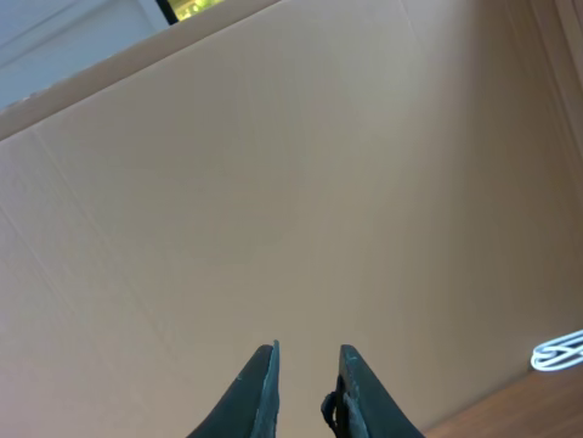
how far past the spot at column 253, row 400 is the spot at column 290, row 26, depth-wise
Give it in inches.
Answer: 19 inches
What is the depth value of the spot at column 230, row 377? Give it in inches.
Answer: 25 inches
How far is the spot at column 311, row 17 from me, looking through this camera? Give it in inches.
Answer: 22 inches
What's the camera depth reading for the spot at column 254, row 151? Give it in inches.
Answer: 23 inches
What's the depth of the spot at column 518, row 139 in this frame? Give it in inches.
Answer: 24 inches
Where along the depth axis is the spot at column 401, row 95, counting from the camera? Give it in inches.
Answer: 23 inches
